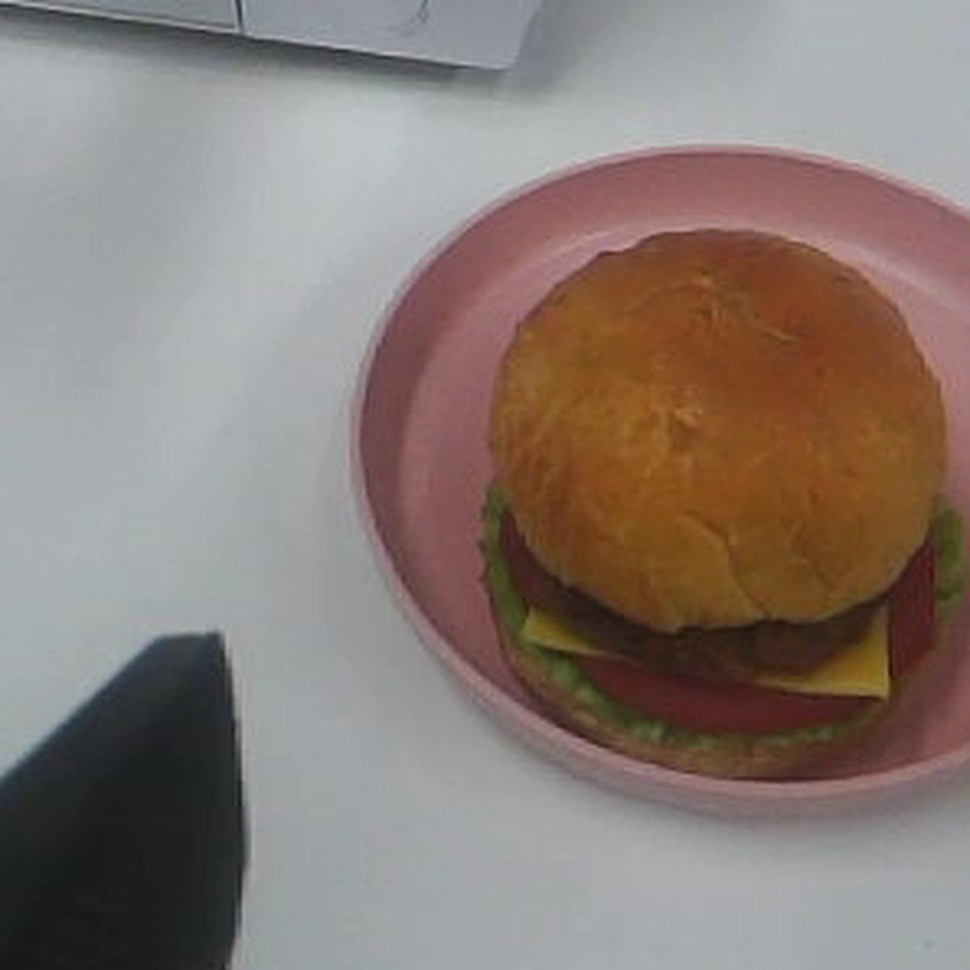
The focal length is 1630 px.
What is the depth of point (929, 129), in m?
0.55
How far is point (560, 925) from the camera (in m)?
0.36
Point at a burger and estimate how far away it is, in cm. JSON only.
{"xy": [723, 566], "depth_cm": 33.5}
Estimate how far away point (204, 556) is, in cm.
42.1
